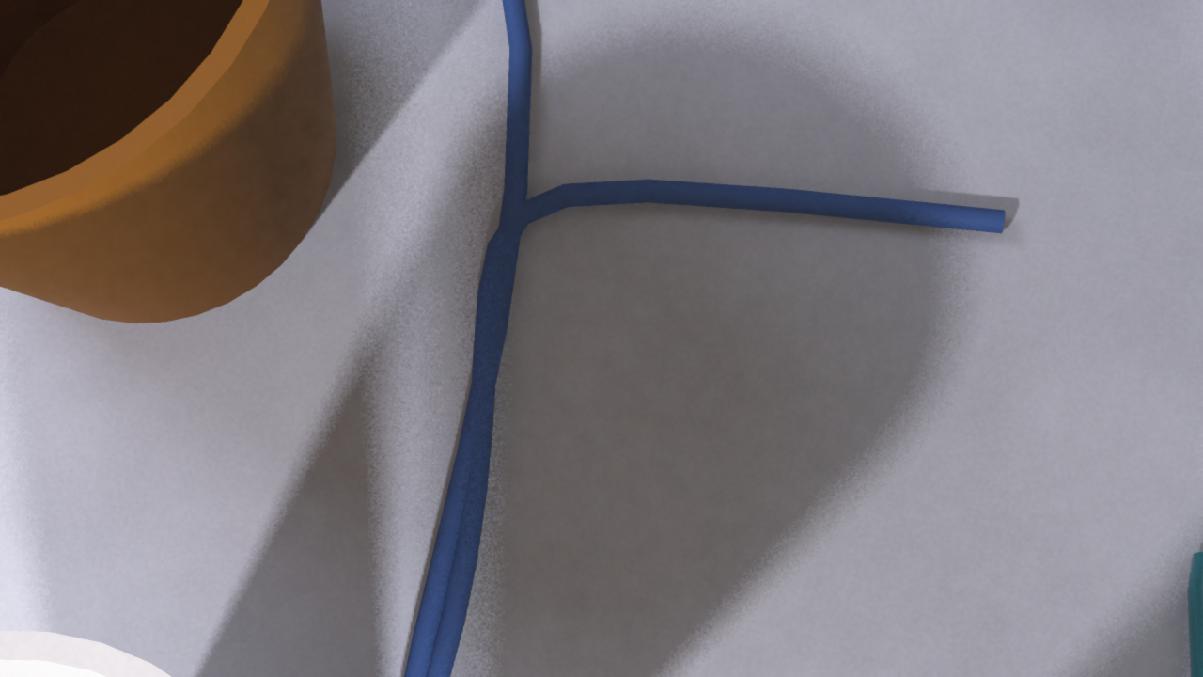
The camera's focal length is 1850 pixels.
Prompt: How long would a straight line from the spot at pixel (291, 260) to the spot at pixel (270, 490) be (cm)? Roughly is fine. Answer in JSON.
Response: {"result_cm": 4}

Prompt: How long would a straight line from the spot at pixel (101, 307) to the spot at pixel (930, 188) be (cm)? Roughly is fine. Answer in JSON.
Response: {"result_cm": 14}

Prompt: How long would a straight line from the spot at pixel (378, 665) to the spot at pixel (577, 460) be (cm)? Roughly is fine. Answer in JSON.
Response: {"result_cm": 5}

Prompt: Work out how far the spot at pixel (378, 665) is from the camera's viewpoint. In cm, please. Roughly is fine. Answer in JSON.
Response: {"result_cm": 30}

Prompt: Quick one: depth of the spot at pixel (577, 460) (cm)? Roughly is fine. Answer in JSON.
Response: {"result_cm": 30}

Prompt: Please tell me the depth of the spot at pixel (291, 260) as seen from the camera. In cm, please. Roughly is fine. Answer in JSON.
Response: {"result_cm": 31}

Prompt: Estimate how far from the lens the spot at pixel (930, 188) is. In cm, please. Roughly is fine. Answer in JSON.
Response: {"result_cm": 31}

